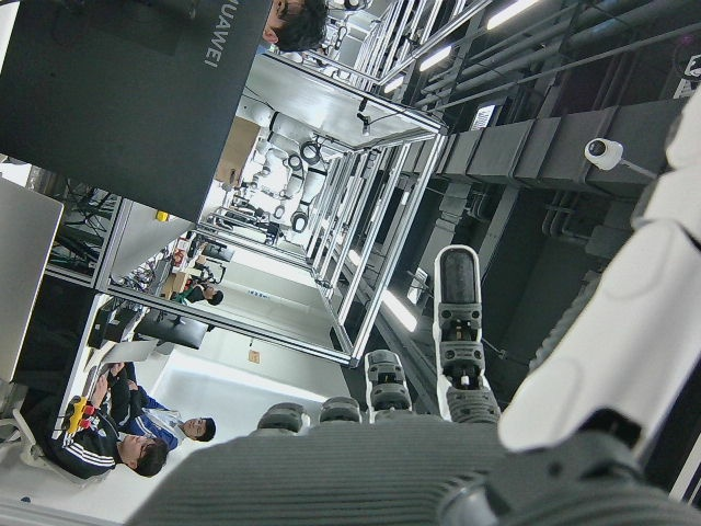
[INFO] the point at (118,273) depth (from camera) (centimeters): 232.1
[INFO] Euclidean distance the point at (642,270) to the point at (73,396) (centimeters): 263.6
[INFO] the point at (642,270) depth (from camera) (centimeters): 8.5
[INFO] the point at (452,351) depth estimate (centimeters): 19.4
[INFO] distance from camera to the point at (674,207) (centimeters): 8.6
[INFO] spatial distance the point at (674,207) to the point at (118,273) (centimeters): 250.1
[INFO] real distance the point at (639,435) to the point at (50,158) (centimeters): 81.8
